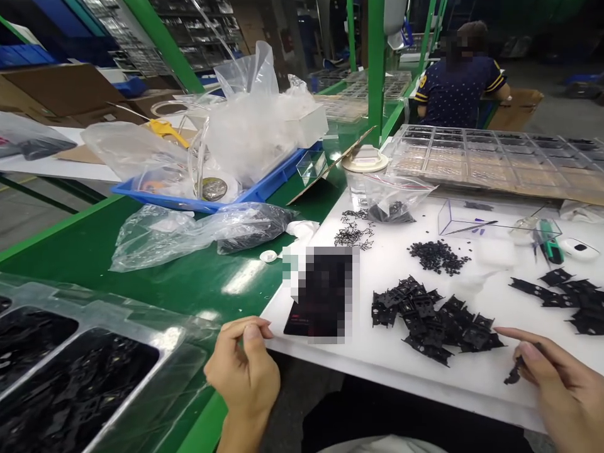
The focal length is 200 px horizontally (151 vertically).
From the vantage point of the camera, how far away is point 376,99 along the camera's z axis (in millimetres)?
546

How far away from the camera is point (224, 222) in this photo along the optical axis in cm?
45.1

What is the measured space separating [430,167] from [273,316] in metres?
0.477

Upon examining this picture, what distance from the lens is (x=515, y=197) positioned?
1.199ft

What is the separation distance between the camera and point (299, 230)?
445 millimetres

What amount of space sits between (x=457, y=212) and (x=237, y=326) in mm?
435

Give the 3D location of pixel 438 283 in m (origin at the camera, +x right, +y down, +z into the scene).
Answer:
(0.207, 0.118, 0.269)

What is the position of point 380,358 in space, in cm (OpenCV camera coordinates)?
(9.3, 21.6, 23.2)

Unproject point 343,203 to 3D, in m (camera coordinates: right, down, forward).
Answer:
(0.099, -0.074, 0.482)

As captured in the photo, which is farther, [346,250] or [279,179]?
[279,179]

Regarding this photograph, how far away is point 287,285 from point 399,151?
492 mm

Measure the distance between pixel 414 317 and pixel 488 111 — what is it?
1.754 metres

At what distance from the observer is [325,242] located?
37.9 cm

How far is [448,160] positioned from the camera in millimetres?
406

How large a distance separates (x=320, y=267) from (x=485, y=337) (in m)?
0.260

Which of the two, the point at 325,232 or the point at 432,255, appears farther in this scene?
the point at 325,232

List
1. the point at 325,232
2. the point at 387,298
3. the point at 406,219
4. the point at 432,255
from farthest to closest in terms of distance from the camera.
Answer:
1. the point at 325,232
2. the point at 406,219
3. the point at 432,255
4. the point at 387,298

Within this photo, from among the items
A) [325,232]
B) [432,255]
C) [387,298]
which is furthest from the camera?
[325,232]

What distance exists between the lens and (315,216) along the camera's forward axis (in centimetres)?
55.7

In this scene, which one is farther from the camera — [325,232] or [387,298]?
[325,232]

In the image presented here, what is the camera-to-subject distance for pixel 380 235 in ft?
1.188

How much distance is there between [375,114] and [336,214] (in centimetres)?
45.3

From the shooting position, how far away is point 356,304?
29.2cm
